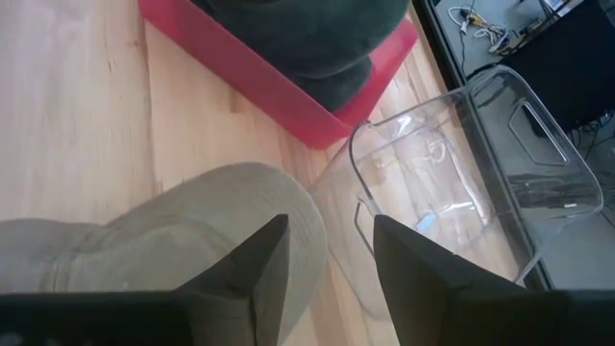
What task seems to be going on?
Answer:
The gripper seems to be sorting caps or similar fabric items into bins.
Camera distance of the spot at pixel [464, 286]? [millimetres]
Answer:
60 millimeters
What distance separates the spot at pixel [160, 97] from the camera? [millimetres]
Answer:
280 millimeters
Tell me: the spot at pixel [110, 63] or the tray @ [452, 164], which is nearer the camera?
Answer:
the spot at pixel [110, 63]
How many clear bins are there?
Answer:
One.
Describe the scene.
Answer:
A black gripper is over a light wooden table, with a beige fabric item that looks like a cap below it. A red bin holding dark fabric items and an empty clear plastic bin sit nearby. Beyond the table edge there is a grey floor with some cables and a black object.
